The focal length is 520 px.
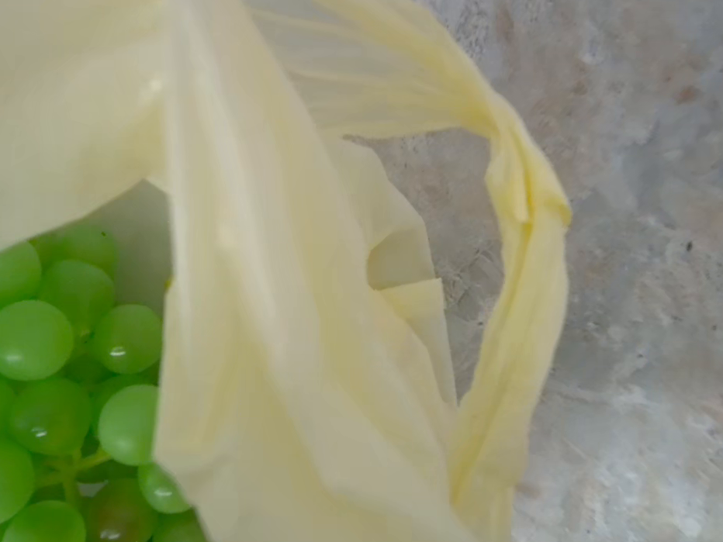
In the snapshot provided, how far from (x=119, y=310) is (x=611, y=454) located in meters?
0.14

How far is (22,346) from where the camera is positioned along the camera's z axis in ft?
0.42

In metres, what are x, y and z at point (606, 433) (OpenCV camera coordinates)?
(0.070, 0.044, 0.143)

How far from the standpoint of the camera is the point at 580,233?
0.478 ft

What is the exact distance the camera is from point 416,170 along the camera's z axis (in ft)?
0.52

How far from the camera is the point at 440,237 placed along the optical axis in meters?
0.15

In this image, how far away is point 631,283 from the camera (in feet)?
0.47

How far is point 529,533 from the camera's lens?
0.15 metres

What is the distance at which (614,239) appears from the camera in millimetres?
143

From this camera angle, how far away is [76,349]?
141 mm

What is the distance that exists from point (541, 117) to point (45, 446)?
155 mm

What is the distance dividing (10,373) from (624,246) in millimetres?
163

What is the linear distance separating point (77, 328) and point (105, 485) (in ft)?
0.13

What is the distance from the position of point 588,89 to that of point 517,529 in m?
0.12

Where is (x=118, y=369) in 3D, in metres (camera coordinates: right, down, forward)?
(-0.066, 0.025, 0.143)

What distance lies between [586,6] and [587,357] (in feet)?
0.30

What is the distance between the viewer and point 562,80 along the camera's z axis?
0.15 meters

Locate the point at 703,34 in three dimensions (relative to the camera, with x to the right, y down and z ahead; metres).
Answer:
(0.090, -0.058, 0.139)
